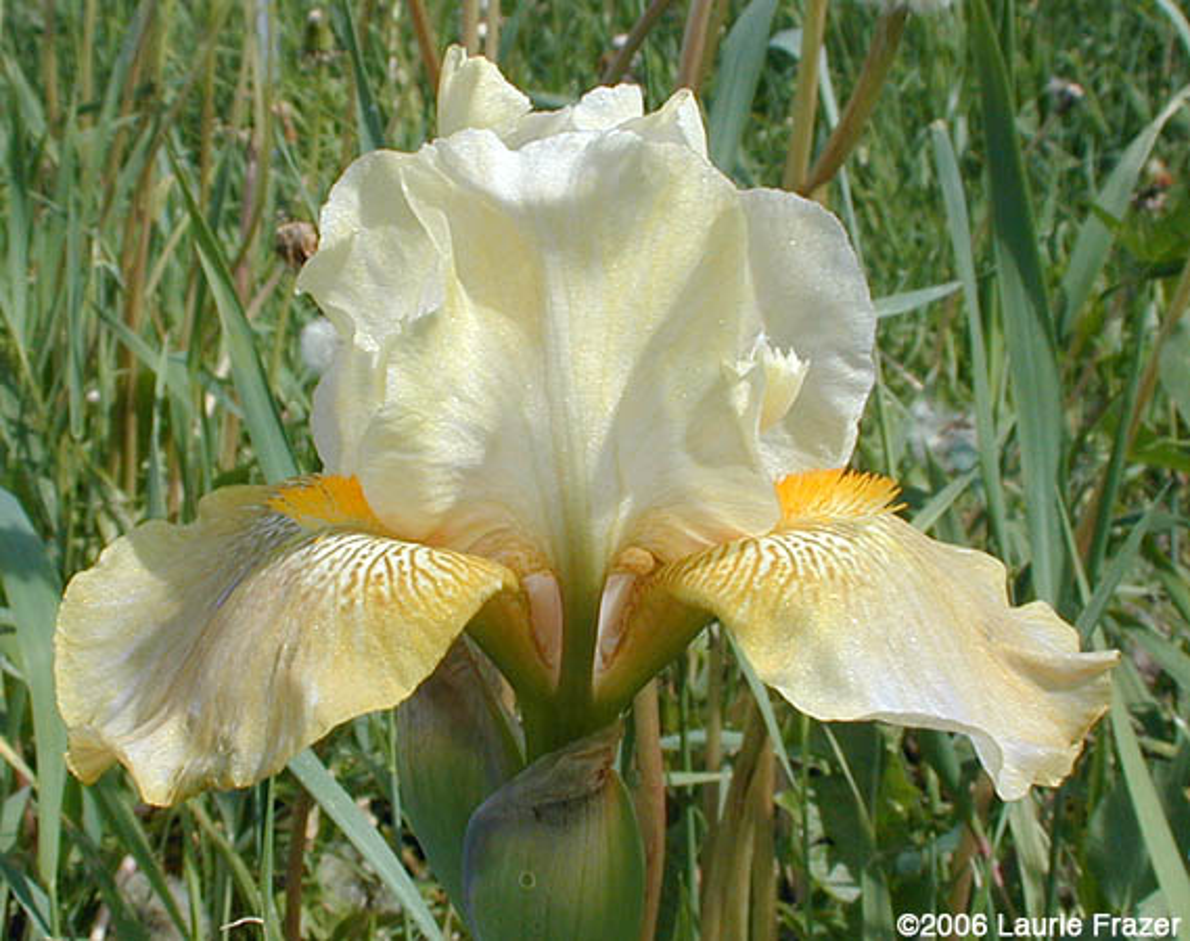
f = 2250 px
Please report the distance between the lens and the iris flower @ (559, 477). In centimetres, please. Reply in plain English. The iris flower @ (559, 477) has a depth from the camera of 22 cm.
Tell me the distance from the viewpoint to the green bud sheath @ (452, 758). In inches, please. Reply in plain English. From where the picture was taken, the green bud sheath @ (452, 758) is about 9 in away.
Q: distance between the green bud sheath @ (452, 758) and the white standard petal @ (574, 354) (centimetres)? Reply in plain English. In the real scene, the green bud sheath @ (452, 758) and the white standard petal @ (574, 354) are separated by 4 cm, point to point.
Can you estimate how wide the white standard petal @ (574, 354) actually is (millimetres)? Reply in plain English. The width across the white standard petal @ (574, 354) works out to 43 mm.
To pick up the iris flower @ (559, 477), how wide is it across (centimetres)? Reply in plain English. The width of the iris flower @ (559, 477) is 9 cm.
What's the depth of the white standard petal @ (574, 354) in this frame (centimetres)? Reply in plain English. The white standard petal @ (574, 354) lies at roughly 22 cm from the camera.
